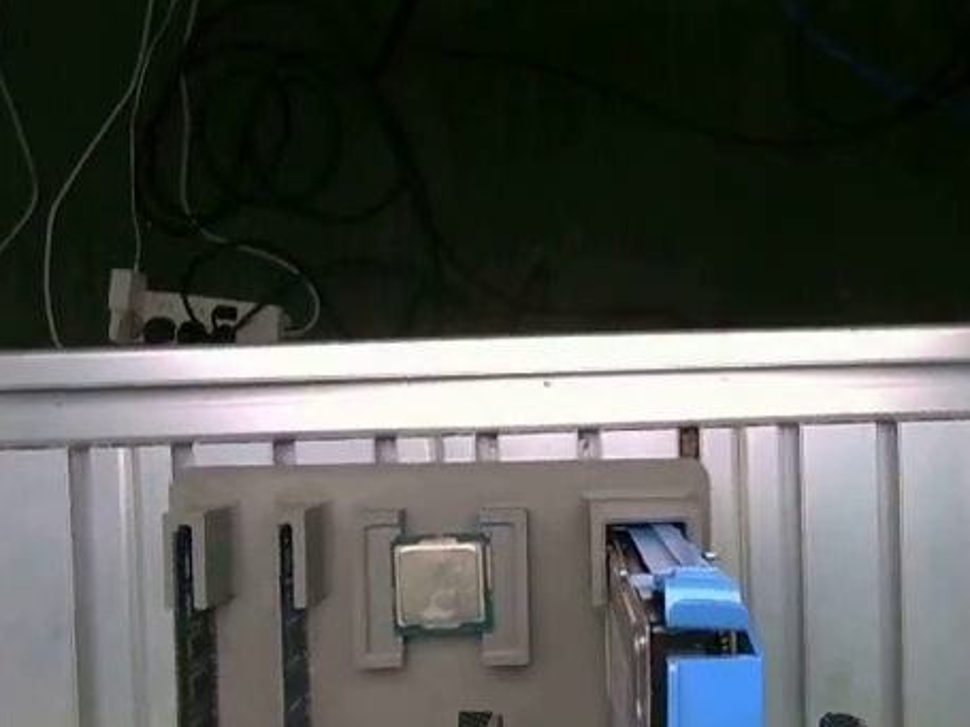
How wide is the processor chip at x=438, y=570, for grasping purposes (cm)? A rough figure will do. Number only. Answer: 3
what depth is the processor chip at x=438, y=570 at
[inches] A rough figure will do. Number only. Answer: 12
